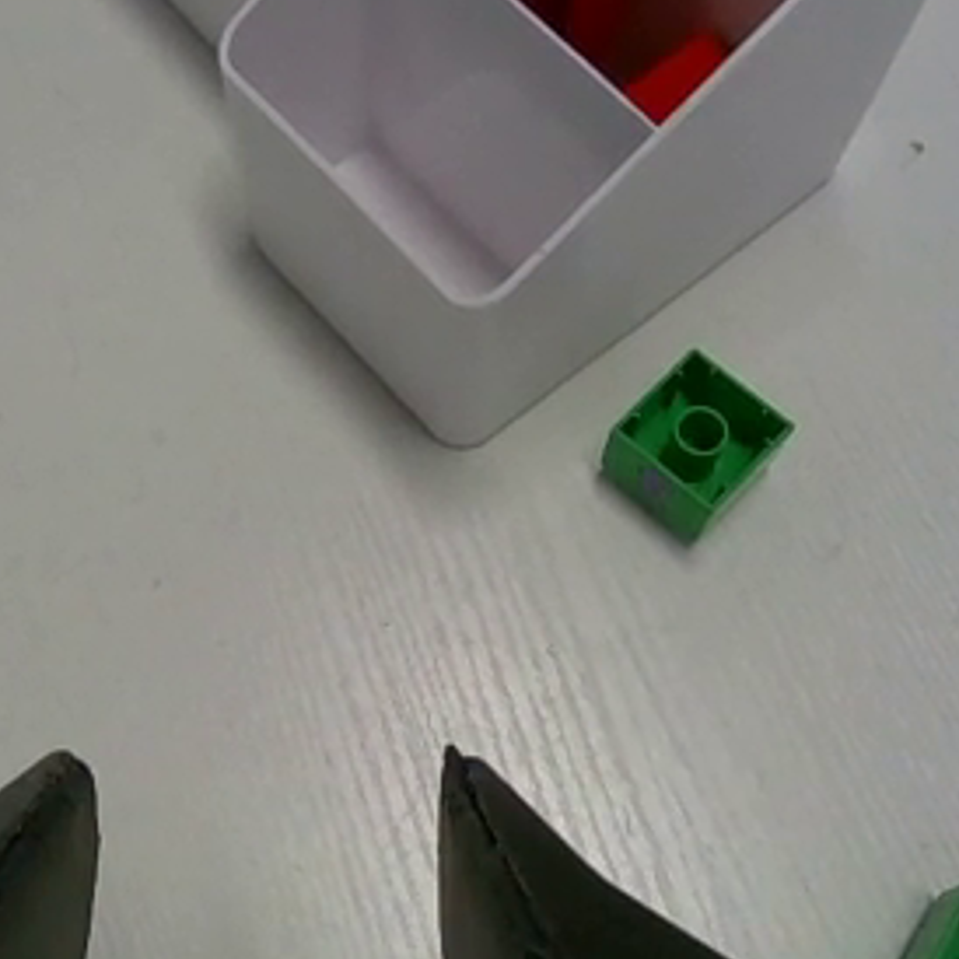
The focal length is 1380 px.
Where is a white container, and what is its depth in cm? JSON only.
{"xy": [474, 204], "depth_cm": 35.6}
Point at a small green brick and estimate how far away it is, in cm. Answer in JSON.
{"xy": [698, 439], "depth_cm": 34.2}
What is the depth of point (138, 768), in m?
0.331
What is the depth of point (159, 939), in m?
0.318
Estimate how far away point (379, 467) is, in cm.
35.4
